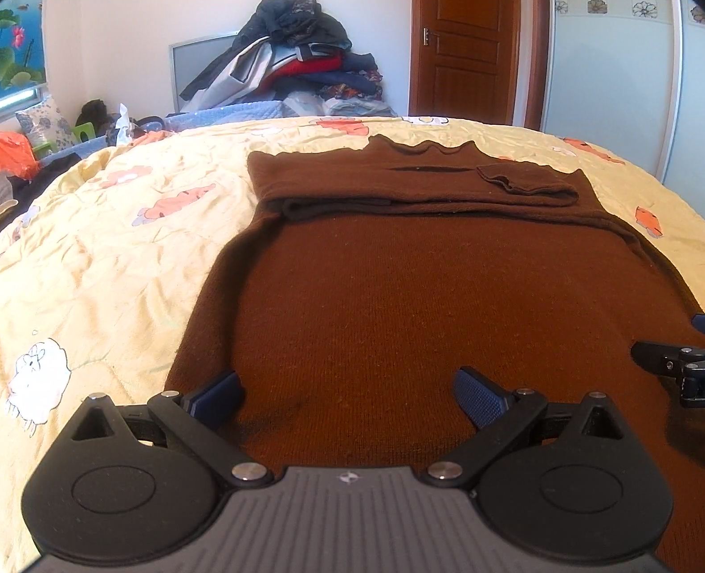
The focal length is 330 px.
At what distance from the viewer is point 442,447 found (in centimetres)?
11.7

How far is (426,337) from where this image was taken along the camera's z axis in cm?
16.4

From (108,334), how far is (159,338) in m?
0.041

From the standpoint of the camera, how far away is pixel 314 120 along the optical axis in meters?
0.628

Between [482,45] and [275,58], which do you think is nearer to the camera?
[275,58]

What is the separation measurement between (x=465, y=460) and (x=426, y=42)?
8.713 ft

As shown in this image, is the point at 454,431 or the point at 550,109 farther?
the point at 550,109

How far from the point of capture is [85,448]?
0.051 metres

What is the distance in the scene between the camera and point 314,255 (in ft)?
0.728

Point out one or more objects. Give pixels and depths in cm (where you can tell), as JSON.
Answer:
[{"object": "orange bag", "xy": [13, 153]}, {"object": "brown sweater", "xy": [398, 309], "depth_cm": 18.1}, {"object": "yellow quilt", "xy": [108, 264], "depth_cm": 22.2}, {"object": "flowery pillow", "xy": [44, 121]}, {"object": "green stool", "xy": [84, 131], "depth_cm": 165.1}]

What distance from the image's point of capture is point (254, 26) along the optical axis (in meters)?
1.487

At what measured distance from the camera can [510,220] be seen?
0.273 meters

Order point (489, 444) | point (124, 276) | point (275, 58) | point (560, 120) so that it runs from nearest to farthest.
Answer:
point (489, 444), point (124, 276), point (560, 120), point (275, 58)

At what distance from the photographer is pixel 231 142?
0.494m

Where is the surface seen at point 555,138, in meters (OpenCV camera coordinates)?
(0.498, -0.365, 0.647)

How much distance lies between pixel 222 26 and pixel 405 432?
104.37 inches

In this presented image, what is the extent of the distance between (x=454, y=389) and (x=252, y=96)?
6.436 feet

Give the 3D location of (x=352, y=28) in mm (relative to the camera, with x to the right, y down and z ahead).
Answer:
(4, -1817, 1830)
